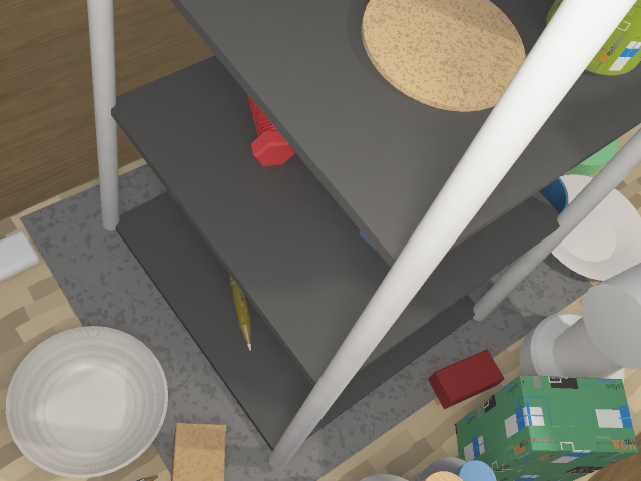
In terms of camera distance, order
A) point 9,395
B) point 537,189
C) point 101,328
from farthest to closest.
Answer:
point 101,328, point 9,395, point 537,189

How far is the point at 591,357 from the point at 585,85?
35.0 cm

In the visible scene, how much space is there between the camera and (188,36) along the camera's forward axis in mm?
2061

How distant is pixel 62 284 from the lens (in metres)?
0.76

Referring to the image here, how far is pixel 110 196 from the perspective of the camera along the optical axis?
29.03 inches

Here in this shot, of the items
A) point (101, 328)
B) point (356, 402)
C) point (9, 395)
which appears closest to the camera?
point (9, 395)

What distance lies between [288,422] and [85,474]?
0.19m

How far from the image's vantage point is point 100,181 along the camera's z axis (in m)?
0.72

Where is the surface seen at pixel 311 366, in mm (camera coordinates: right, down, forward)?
(-6, 91, 553)

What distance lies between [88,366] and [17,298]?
10.1cm

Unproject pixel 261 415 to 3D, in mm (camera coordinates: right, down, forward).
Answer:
(-56, 166, 726)

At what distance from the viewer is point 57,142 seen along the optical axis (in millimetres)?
1817

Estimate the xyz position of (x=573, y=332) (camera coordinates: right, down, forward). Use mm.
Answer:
(252, 91, 760)

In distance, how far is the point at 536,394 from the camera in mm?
636

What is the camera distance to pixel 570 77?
24.1cm

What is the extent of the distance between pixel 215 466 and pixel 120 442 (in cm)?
9.7

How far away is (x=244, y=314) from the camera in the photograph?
758mm

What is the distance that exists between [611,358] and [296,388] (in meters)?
0.29

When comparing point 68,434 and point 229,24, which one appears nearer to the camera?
point 229,24

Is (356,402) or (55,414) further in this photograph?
(356,402)

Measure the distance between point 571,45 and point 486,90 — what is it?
0.726 ft

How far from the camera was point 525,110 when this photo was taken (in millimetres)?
256
